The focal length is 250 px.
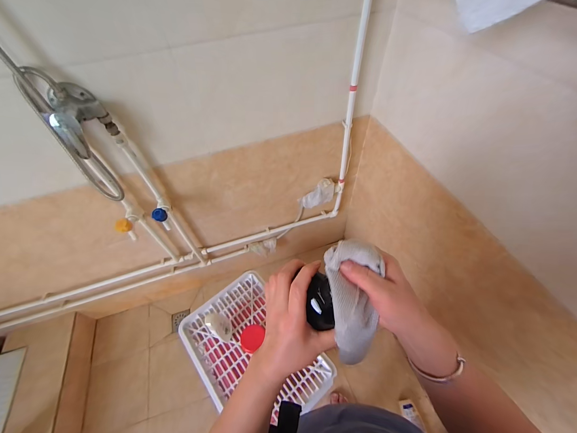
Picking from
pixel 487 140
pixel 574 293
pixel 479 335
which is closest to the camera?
pixel 574 293

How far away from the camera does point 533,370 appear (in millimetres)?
584

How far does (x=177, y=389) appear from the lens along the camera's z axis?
121.8cm

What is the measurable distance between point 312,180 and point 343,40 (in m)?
0.530

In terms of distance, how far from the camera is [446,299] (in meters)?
0.799

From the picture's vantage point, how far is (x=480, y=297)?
670 millimetres

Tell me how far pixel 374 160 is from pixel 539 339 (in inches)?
28.26

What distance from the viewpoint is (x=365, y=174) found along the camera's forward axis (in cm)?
109.8

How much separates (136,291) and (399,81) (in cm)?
163.5

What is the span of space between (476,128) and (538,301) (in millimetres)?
395

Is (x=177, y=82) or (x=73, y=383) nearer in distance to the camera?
(x=177, y=82)

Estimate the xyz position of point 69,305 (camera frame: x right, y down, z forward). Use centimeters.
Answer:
(-111.2, 45.1, 124.9)

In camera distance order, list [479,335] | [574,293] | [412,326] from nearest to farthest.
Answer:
[412,326], [574,293], [479,335]

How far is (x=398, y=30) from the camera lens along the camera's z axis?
0.708 m

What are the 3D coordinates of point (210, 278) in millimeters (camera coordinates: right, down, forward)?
(-468, 371, 1480)

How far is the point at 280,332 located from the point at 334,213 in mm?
1064

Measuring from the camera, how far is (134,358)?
4.459ft

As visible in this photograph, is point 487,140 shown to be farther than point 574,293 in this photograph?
Yes

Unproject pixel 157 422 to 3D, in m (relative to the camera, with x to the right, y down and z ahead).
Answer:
(-0.621, 0.975, 1.164)

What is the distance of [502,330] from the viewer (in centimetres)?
63.5

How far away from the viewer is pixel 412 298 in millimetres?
248

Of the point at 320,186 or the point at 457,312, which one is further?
the point at 320,186

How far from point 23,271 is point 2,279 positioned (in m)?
0.093
